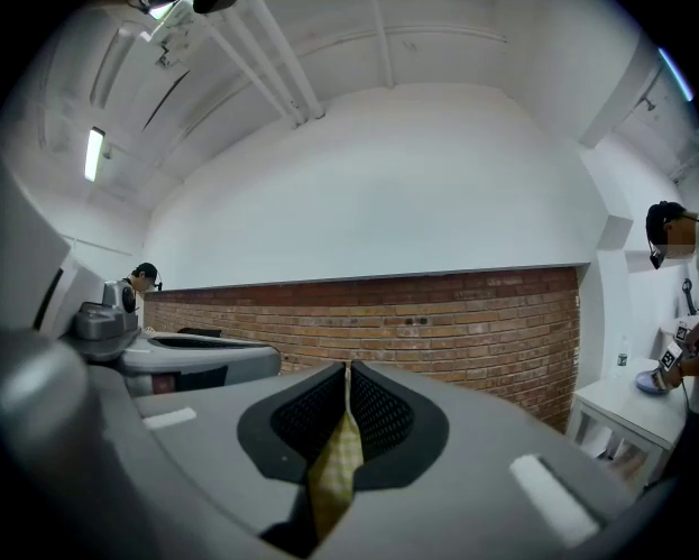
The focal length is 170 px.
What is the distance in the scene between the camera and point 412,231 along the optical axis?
0.76m

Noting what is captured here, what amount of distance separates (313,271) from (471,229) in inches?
32.00

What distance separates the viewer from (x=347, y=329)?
0.92 meters

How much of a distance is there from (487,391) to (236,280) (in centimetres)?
165.9

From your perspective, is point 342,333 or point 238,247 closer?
point 342,333

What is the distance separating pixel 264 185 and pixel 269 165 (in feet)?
0.67

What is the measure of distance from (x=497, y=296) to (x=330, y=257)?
35.68 inches

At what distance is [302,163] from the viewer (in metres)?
1.01

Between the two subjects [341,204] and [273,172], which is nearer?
[341,204]

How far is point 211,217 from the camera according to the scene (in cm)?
124.2

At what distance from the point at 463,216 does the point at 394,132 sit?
707mm

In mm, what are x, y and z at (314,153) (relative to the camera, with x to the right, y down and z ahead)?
(-242, -879, 1002)

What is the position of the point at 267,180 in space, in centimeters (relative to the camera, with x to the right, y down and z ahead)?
(-61.2, -74.5, 108.7)

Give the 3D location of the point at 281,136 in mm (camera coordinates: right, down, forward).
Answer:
(-600, -1255, 1156)

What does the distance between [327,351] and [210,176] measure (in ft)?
7.21

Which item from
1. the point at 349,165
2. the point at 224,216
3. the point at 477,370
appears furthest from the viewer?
the point at 224,216

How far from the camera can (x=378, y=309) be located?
2.908 feet

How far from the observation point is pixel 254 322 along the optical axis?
1108 millimetres

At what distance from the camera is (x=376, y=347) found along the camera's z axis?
0.86 meters

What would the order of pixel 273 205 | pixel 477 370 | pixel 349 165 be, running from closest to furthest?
pixel 477 370 → pixel 349 165 → pixel 273 205

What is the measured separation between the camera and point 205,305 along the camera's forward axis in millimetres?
1304

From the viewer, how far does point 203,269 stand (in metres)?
1.17
